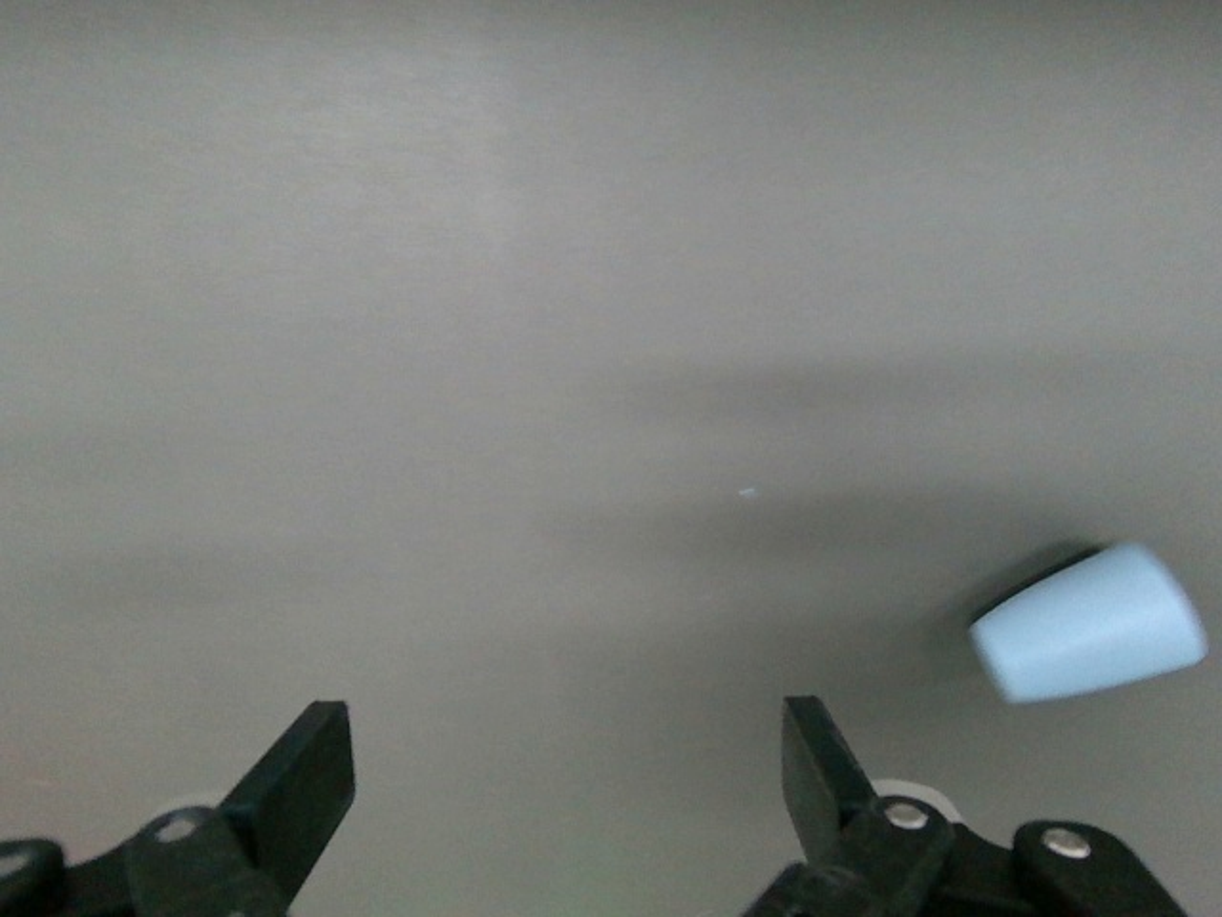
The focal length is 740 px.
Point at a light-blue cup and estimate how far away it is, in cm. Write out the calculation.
Pixel: (1110, 621)
Edge pixels: (994, 680), (1183, 590)
Size in pixels = sqrt((1183 - 994)^2 + (680 - 590)^2) = 209 px
Real size ≈ 12.2 cm
Depth = focal length * real size / size in pixels = 740 * 12.2 / 209 = 43.2 cm
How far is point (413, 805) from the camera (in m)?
0.54
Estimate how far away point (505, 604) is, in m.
0.50
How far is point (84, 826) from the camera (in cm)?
54.8
